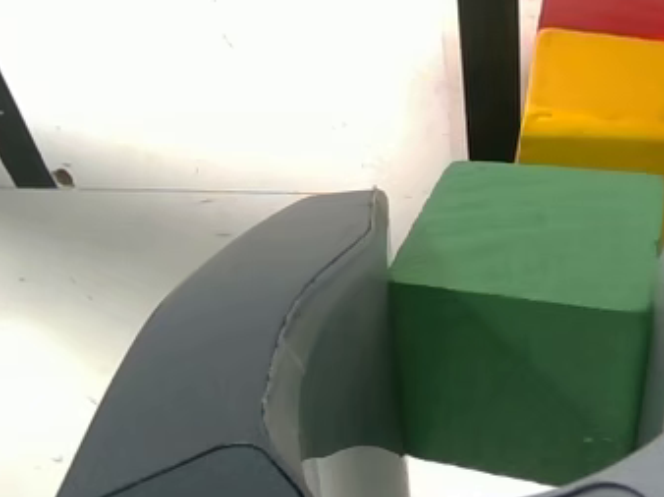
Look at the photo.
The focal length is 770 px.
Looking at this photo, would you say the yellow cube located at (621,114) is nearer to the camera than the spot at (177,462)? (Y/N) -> N
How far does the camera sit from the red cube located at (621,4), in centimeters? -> Approximately 19.5 centimeters.
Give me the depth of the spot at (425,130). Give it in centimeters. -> The camera is 25.8 centimeters from the spot at (425,130).
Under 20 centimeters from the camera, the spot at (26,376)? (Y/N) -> N
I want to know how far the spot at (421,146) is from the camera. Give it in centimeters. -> I'd say 26.3 centimeters.
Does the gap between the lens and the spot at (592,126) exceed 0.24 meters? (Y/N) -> N
